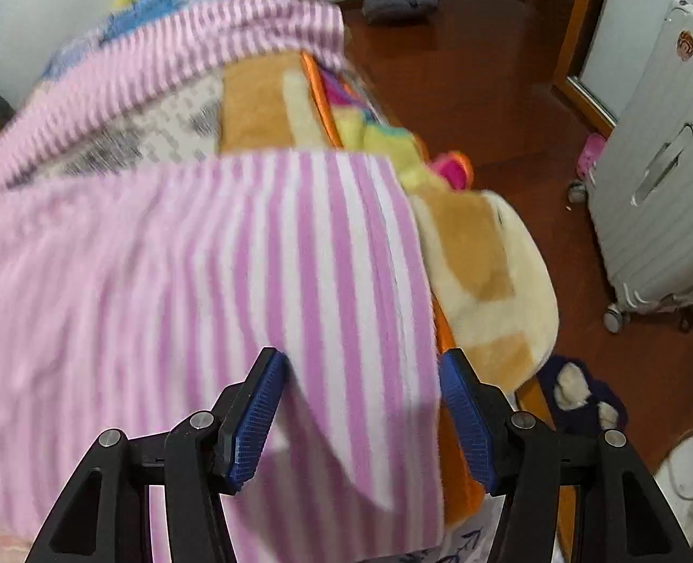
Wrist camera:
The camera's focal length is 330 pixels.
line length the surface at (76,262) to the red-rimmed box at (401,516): not in view
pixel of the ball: not in view
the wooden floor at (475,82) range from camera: 87.3 cm
